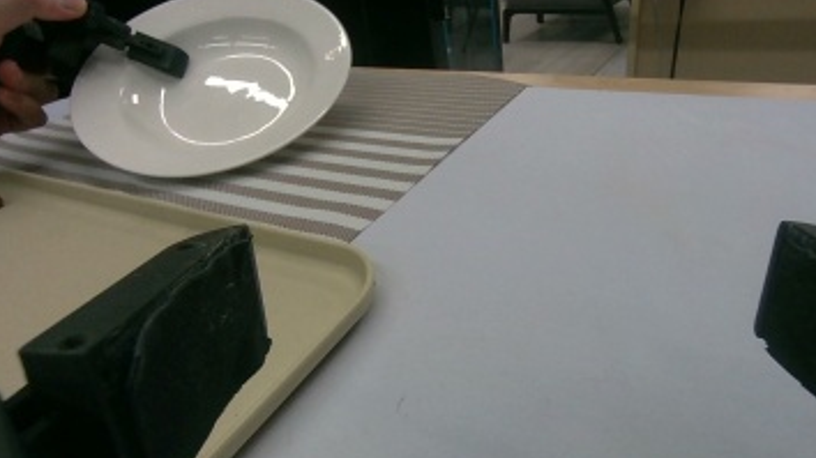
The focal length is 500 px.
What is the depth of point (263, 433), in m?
0.175
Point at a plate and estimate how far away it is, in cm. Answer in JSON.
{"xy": [206, 79], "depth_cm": 41.6}
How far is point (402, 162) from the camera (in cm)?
34.6
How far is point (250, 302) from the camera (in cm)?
8.5
